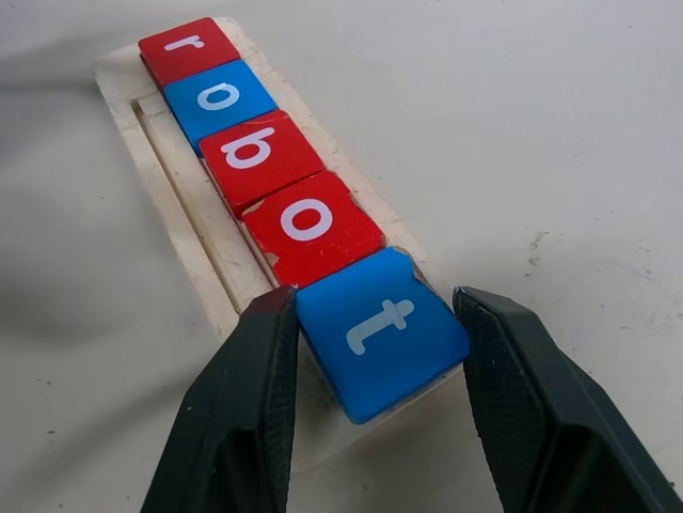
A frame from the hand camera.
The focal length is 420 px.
[request] Give me the depth of the spot at 525,382. Report lengths in cm. Digits only.
[reply] 6.5
[request] Kindly provide the distance between the spot at 474,121 and the spot at 366,61. Report lengths in cm. Digits only.
[reply] 5.2
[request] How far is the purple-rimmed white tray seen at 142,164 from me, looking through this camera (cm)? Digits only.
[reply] no purple-rimmed white tray visible
[request] What distance separates the wooden tray seen at 180,203 from the camera (cm)? Digits only.
[reply] 13.2
